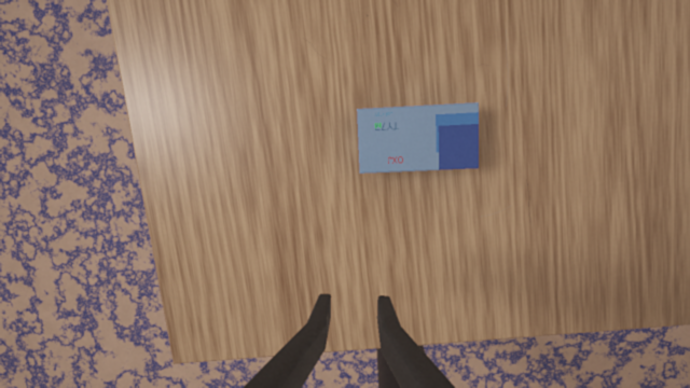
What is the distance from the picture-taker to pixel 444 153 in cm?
23.9

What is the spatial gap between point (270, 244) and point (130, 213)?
3.547 feet

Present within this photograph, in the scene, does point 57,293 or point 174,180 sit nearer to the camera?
point 174,180

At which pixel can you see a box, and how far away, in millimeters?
(418, 138), 238 millimeters

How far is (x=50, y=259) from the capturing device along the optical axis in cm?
120.8

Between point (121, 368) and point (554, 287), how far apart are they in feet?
4.651

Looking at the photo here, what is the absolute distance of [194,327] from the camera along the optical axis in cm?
29.5

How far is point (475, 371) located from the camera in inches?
46.49

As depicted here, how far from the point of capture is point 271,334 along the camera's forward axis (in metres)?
0.292

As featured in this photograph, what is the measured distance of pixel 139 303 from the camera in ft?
3.976

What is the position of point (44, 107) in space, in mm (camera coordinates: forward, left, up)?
(1142, 914, 264)

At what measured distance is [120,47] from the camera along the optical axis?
0.269m

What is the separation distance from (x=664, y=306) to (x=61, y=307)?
5.021 ft

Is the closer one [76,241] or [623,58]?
[623,58]

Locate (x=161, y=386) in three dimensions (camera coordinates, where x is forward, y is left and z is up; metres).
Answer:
(1.248, 0.611, -0.640)

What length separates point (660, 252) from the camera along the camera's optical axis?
267 millimetres

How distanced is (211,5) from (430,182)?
0.648 ft
